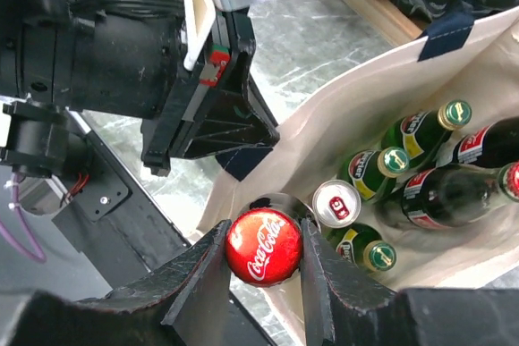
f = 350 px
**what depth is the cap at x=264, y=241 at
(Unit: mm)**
123

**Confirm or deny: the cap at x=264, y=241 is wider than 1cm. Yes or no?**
Yes

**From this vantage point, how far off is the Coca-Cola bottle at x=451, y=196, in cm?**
30.2

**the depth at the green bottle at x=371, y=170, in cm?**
36.9

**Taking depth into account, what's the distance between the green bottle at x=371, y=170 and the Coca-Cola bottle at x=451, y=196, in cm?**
8.8

